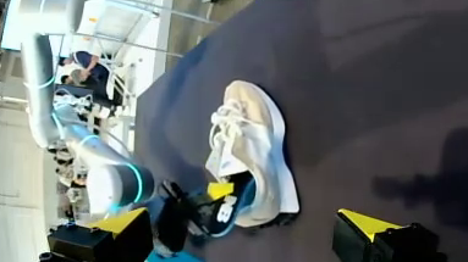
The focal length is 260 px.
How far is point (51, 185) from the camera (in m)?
5.663
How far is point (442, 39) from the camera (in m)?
0.262
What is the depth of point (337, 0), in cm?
40.4
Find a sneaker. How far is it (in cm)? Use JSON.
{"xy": [247, 132], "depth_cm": 42.8}
